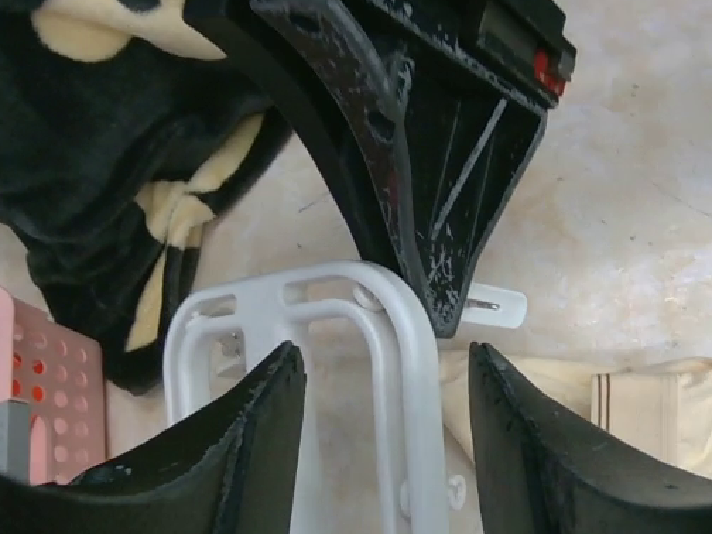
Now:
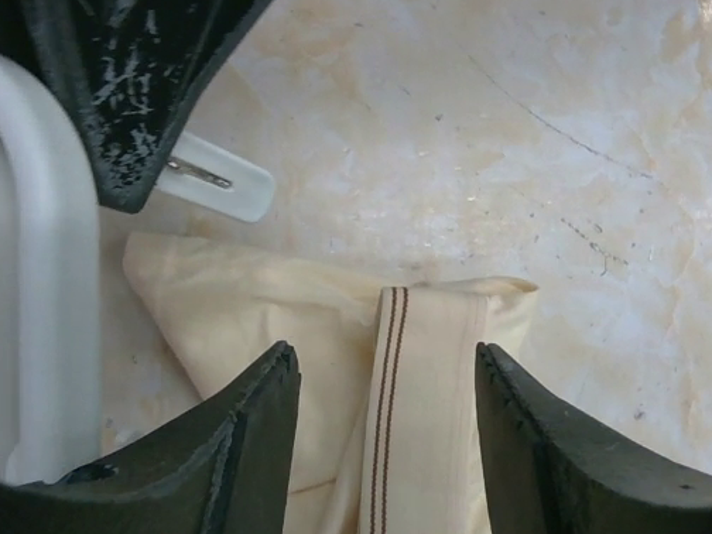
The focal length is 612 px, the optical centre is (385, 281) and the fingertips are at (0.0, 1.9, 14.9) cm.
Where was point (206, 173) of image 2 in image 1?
[483, 303]
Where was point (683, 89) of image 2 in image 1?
out of view
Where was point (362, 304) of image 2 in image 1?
[584, 388]
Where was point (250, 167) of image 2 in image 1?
[509, 293]
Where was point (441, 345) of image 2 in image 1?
[642, 417]
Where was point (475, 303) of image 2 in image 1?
[666, 380]
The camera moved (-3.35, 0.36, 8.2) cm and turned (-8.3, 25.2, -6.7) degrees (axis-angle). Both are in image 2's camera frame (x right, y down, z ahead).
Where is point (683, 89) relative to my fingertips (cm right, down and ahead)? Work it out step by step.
In image 1: out of view, so can't triangulate
Depth ~ 26.7 cm
Right of the camera = (x - centre x) * depth / focal length = (683 - 385) * 26.7 / 612 = 13.0 cm
Down from the camera = (y - centre y) * depth / focal length = (89 - 281) * 26.7 / 612 = -8.4 cm
From the fingertips = (right, down, depth) - fingertips = (13.0, -8.4, 26.7) - (0.0, 1.9, 14.9) = (13.0, -10.3, 11.8) cm
If I closed now, would that point be between the fingertips? no
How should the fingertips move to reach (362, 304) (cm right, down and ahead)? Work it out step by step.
In image 1: (584, 388)
Lens distortion: small
With the camera's turn undone = (584, 388) rotated by (8.3, -25.2, 6.7) degrees = (299, 301)
Shift in x = 299 - 362 = -63 px
Pixels from centre = 299 - 385 = -86 px
Depth = (focal length * move right - pixels from centre * move ahead) / shift = (612 * (-3.35) - (-86) * 8.2) / (-63) = (-2050.2 - (-705.2)) / (-63) = -1345 / (-63) = 21.3 cm
Right of the camera = (x - centre x) * depth / focal length = (362 - 385) * 21.3 / 612 = -0.8 cm
Down from the camera = (y - centre y) * depth / focal length = (304 - 281) * 21.3 / 612 = 0.8 cm
From the fingertips = (right, down, depth) - fingertips = (-0.8, 0.8, 21.3) - (0.0, 1.9, 14.9) = (-0.8, -1.1, 6.4) cm
If I closed now, would that point be between the fingertips? no
